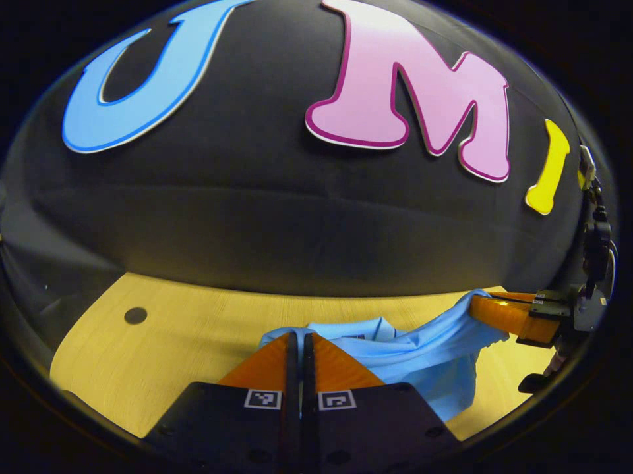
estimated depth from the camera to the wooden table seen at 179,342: 0.247 meters.
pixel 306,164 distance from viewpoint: 0.221 meters.
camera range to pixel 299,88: 0.168 meters.
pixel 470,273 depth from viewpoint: 0.375 meters.
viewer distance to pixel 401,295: 0.416 meters.
